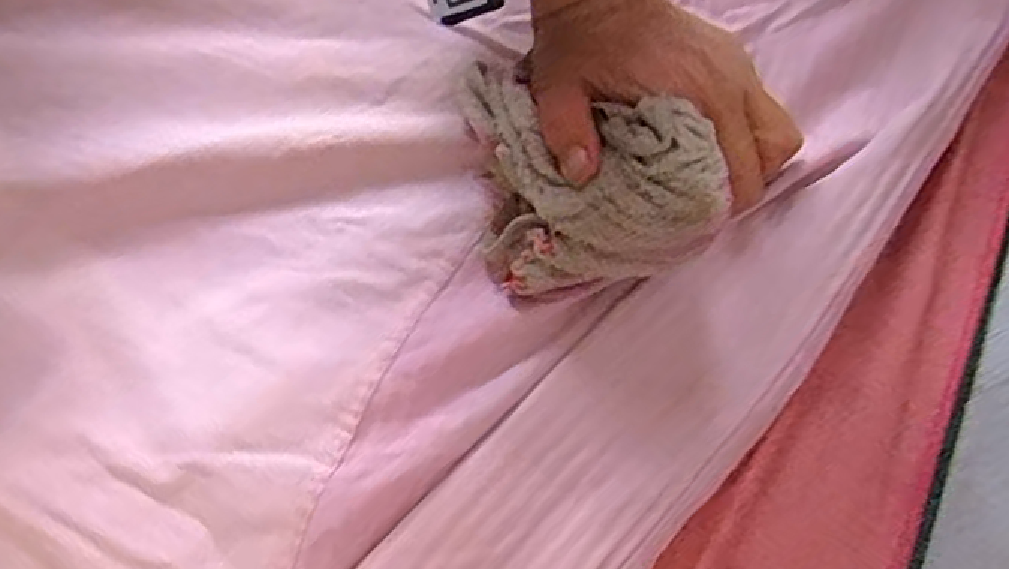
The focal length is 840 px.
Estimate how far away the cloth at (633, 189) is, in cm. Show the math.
Edge pixels: (488, 177), (728, 176)
Actual size ~ 9.7 cm
Size in the image = sqrt((728 - 488)**2 + (177 - 176)**2) = 240 px
Distance from the camera = focal length * actual size / size in the image = 840 * 9.7 / 240 = 33.9 cm
